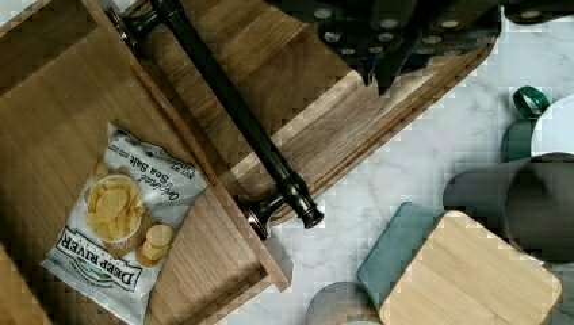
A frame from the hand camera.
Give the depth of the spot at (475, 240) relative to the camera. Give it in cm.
About 34.6 cm
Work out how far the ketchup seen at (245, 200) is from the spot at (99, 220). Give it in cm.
This photo doesn't show any ketchup.
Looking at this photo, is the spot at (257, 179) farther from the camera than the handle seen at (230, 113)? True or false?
True
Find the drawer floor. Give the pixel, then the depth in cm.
(54, 115), 48.3 cm
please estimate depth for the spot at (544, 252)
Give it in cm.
About 36.2 cm
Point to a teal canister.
(467, 270)
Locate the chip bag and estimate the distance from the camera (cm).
(122, 217), 42.8 cm
